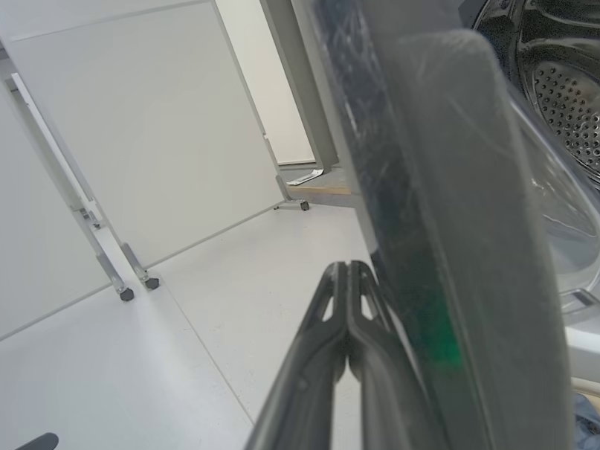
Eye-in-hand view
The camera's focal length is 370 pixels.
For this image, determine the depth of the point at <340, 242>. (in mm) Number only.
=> 1571
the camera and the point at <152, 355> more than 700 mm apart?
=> yes
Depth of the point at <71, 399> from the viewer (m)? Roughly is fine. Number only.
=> 1.18
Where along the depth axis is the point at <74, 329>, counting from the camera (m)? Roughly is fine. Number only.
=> 1.75
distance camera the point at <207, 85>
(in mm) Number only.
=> 2017
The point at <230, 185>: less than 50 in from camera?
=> no
